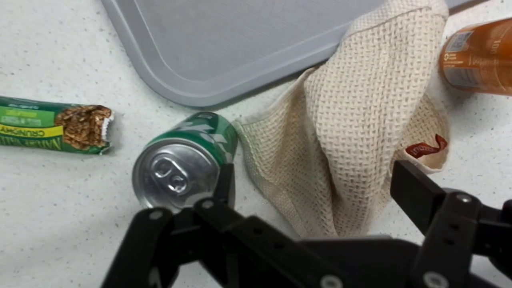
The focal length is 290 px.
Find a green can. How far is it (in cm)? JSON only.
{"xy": [183, 158], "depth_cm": 17.1}
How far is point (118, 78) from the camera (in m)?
0.261
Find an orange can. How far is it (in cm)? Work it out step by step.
Pixel: (480, 60)
Edges: (475, 25), (475, 92)
Size in the image = 92 - 25 = 67 px
True size ≈ 5.3 cm
Distance = focal length * true size / size in the image = 290 * 5.3 / 67 = 22.9 cm
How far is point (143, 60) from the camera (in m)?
0.241
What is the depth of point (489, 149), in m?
0.281
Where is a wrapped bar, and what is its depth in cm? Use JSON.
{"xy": [79, 126], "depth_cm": 24.8}
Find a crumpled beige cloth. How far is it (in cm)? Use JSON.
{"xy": [359, 100], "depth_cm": 19.8}
